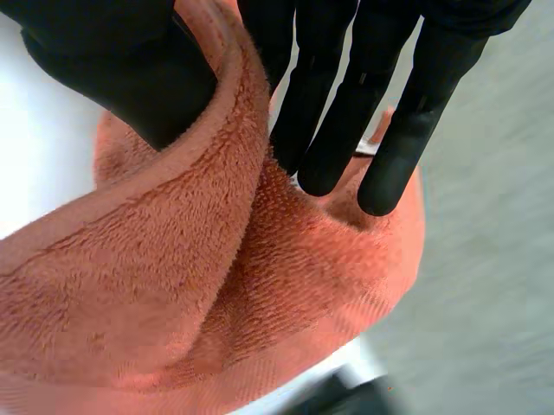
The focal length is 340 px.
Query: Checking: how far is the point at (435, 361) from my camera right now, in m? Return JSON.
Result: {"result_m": 0.546}
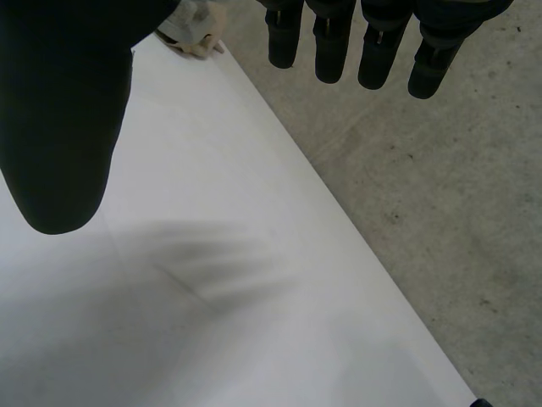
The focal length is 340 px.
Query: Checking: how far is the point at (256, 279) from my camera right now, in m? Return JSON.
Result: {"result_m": 0.295}
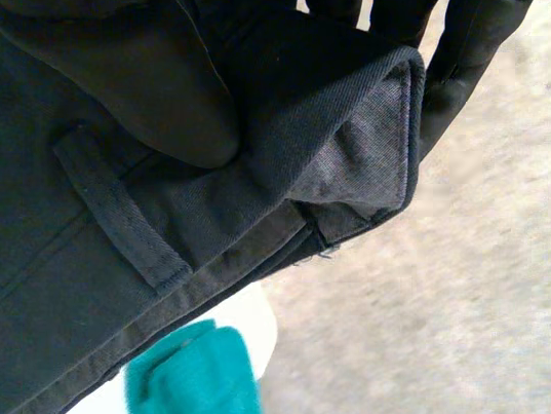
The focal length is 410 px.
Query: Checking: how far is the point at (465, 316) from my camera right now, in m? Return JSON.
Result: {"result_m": 0.742}
